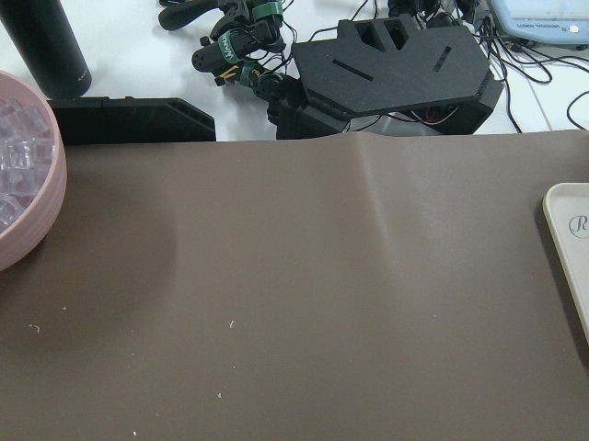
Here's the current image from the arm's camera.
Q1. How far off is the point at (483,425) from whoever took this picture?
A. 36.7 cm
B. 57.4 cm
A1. A.

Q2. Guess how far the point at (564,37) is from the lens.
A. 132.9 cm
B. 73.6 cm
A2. B.

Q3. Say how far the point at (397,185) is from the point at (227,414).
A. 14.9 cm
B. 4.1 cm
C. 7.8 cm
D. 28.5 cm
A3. D.

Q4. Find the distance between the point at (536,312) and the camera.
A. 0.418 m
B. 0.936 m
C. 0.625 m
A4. A.

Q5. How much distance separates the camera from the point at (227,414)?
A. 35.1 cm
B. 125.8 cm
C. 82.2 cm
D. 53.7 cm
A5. A.

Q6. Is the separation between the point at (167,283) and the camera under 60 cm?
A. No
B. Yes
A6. B.

